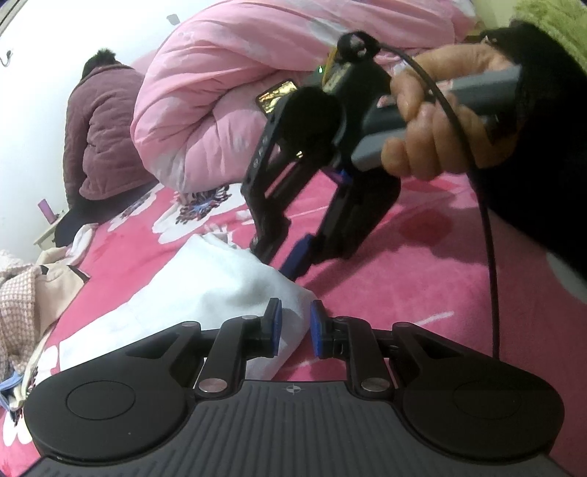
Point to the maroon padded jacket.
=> (99,132)
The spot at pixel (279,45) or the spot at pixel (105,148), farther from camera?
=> The spot at pixel (105,148).
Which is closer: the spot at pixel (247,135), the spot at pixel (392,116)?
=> The spot at pixel (392,116).
